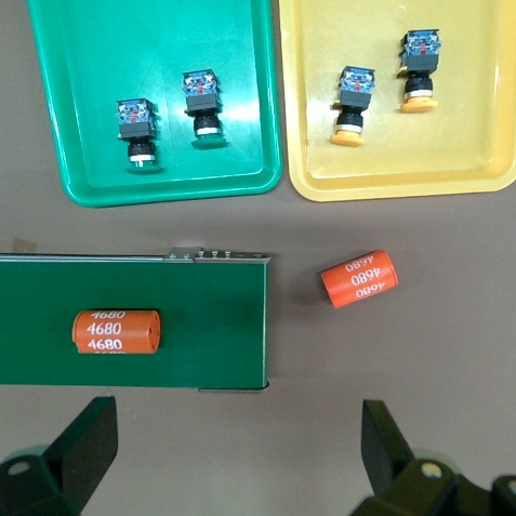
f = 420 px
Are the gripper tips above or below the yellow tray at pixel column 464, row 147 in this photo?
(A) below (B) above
A
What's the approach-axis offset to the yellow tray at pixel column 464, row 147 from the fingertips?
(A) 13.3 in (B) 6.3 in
A
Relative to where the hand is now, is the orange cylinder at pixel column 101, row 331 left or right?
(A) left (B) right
A
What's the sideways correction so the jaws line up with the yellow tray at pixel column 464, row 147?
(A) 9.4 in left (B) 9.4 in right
B
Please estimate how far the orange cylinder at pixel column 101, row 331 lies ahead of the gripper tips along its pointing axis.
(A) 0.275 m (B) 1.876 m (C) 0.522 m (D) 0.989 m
A
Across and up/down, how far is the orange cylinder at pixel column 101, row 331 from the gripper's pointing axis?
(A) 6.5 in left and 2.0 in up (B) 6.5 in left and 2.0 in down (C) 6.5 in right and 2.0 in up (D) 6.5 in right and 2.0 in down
B
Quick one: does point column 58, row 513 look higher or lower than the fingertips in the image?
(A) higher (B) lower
B
